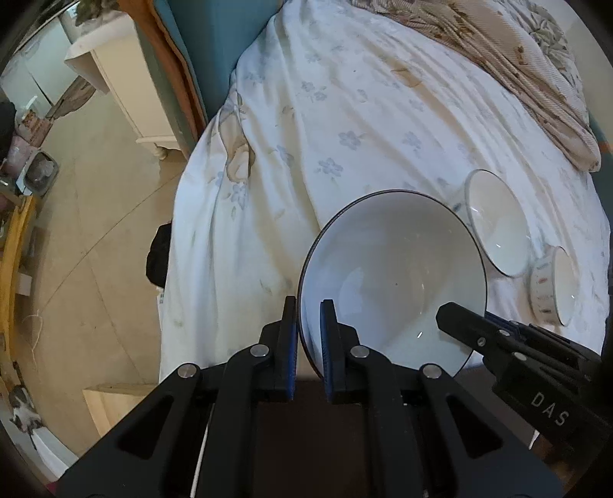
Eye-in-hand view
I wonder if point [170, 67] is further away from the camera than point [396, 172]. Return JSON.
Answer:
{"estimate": false}
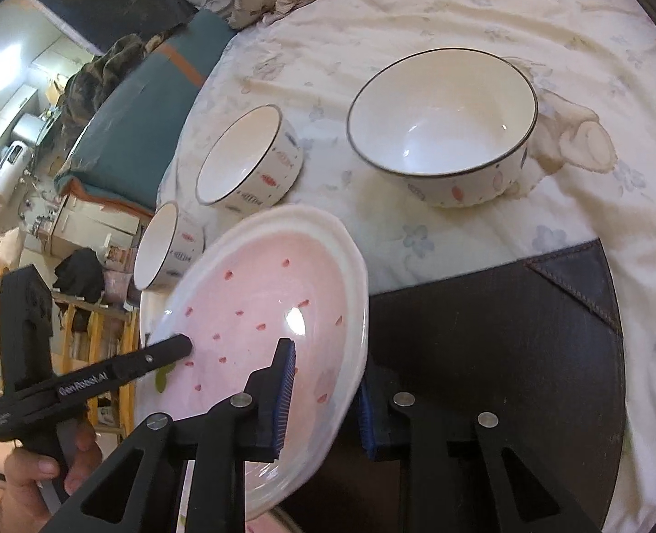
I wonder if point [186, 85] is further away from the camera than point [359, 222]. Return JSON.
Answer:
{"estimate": true}
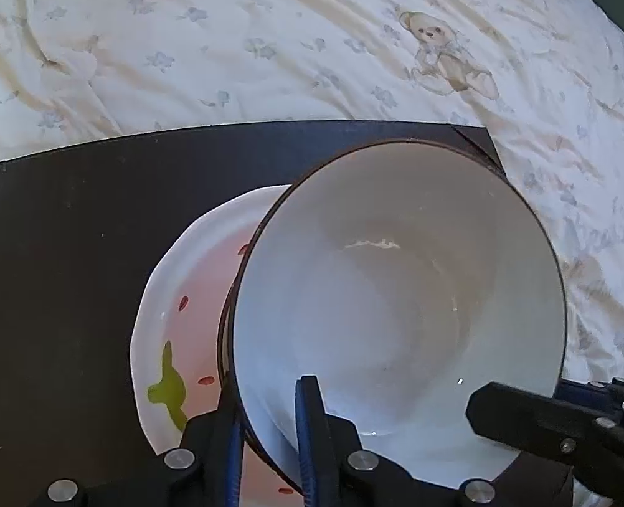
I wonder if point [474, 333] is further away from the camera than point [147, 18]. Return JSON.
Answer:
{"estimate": false}
